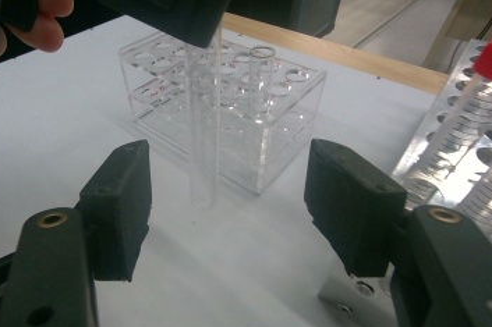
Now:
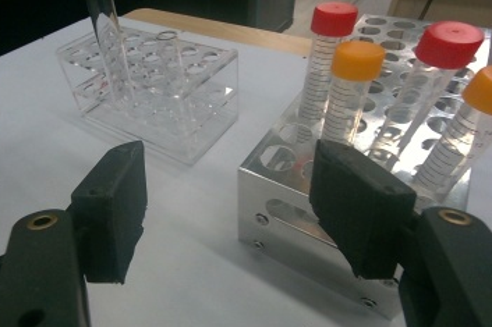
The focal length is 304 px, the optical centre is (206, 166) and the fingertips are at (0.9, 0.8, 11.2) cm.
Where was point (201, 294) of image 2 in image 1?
out of view
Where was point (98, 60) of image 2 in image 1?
[164, 66]
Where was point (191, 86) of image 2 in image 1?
[279, 111]
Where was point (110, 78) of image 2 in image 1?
[183, 89]
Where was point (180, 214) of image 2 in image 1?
[247, 254]
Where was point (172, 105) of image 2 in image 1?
[247, 126]
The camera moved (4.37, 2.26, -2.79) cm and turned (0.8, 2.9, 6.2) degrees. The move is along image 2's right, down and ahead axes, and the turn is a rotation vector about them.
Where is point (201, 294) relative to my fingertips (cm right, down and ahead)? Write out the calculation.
Same point in image 1: out of view, so can't triangulate
Estimated depth ≈ 18.8 cm
Right of the camera = (x − centre x) × depth ÷ focal length = (201 − 206) × 18.8 ÷ 304 = -0.3 cm
Down from the camera = (y − centre y) × depth ÷ focal length = (294 − 166) × 18.8 ÷ 304 = 7.9 cm
Offset = (right, down, depth) − fingertips = (-0.3, 7.9, 18.8) − (0.9, 0.8, 11.2) = (-1.2, 7.1, 7.6) cm
Between the fingers? no
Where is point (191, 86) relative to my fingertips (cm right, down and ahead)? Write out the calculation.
Same point in image 1: (279, 111)
Lens distortion: small
Corrected for the turn = (279, 111) rotated by (-0.8, -2.9, -6.2) degrees = (257, 109)
Shift in x = 257 − 191 = 66 px
Pixels from centre = 257 − 206 = 51 px
Depth = (focal length × move right − pixels from centre × move ahead) ÷ shift = (304 × 4.37 − 51 × (-2.79)) ÷ 66 = (1328.48 − (-142.29)) ÷ 66 = 1470.77 ÷ 66 = 22.3 cm
Right of the camera = (x − centre x) × depth ÷ focal length = (191 − 206) × 22.3 ÷ 304 = -1.1 cm
Down from the camera = (y − centre y) × depth ÷ focal length = (86 − 166) × 22.3 ÷ 304 = -5.9 cm
Offset = (right, down, depth) − fingertips = (-1.1, -5.9, 22.3) − (0.9, 0.8, 11.2) = (-2.0, -6.7, 11.1) cm
Between the fingers? no
